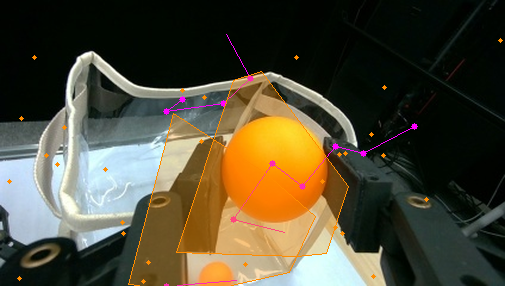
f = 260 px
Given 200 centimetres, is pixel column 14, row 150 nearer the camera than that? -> Yes.
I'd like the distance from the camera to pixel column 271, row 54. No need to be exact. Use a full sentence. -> In camera coordinates, pixel column 271, row 54 has a depth of 132 centimetres.
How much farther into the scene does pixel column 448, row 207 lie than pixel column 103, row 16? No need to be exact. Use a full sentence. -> The depth gap between pixel column 103, row 16 and the farther pixel column 448, row 207 is 64 centimetres.
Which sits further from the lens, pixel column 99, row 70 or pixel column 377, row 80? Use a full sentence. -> Measured from the camera, the farther of pixel column 377, row 80 and pixel column 99, row 70 is pixel column 377, row 80.
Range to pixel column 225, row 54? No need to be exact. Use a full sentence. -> The range from the camera to pixel column 225, row 54 is 120 centimetres.
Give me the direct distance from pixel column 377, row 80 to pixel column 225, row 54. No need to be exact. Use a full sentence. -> A straight line from pixel column 377, row 80 to pixel column 225, row 54 would be 80 centimetres long.
